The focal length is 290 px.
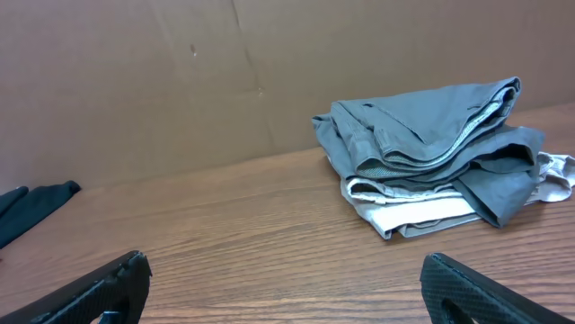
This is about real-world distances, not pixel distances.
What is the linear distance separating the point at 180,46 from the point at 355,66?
1.123 feet

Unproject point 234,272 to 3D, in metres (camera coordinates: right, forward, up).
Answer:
(-0.062, 0.361, -0.138)

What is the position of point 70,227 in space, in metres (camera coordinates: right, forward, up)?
(-0.425, 0.572, -0.131)

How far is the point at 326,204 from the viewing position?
0.445 meters

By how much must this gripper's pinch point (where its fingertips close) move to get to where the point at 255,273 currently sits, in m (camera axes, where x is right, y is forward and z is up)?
(-0.035, 0.257, -0.101)

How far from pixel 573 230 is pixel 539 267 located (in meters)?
0.071

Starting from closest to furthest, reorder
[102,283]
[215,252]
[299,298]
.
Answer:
[102,283] → [299,298] → [215,252]

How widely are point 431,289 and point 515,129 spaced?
33.0cm

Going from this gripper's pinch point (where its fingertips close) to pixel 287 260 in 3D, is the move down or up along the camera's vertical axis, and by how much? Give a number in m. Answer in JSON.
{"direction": "down", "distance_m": 0.088}

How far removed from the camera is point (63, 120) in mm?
649

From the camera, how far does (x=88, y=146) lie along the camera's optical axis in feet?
2.221

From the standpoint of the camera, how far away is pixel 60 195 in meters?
0.694

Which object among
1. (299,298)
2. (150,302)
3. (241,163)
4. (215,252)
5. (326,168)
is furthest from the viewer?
(241,163)

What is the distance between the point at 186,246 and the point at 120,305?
376mm

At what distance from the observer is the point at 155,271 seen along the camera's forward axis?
39.6 cm

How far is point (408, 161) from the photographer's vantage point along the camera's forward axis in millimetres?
354

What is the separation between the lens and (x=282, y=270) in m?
0.345

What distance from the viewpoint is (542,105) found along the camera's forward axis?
0.577m

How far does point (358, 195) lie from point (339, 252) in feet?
0.242

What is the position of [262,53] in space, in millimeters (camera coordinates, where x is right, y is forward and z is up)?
(-43, 564, 208)

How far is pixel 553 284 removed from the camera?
0.256 metres

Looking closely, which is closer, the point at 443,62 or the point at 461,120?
the point at 461,120

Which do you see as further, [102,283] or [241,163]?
[241,163]

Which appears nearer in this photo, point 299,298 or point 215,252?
point 299,298

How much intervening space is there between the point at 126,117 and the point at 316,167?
43.1 cm

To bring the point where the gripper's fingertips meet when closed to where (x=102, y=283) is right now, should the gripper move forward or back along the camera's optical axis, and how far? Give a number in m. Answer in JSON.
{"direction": "back", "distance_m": 0.023}

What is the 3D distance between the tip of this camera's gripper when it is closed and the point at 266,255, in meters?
0.294
